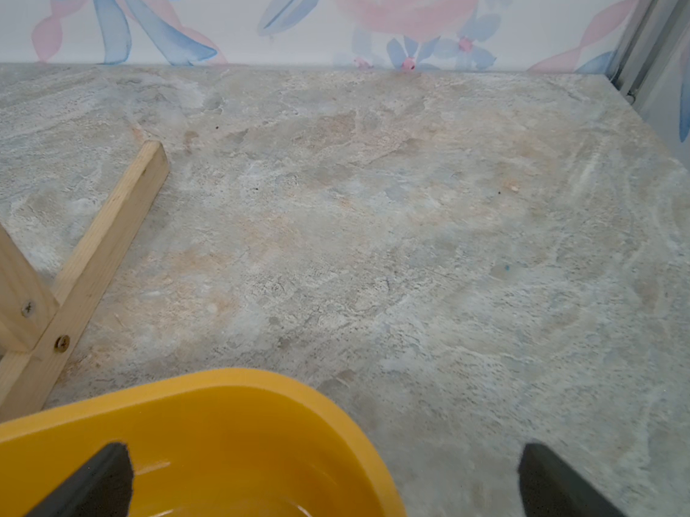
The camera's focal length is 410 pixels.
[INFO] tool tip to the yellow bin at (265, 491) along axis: 35 millimeters.
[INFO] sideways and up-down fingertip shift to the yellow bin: 26 millimeters to the left and 64 millimeters down.
